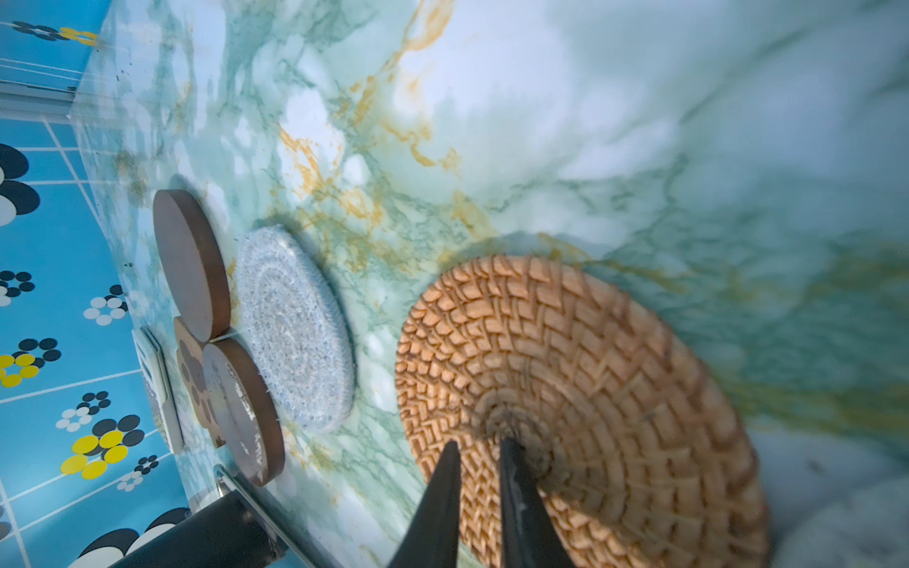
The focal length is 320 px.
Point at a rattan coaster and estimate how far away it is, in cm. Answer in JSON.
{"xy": [535, 358], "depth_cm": 8.2}
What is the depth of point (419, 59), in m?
0.090
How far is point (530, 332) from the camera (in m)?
0.082
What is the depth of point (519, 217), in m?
0.083
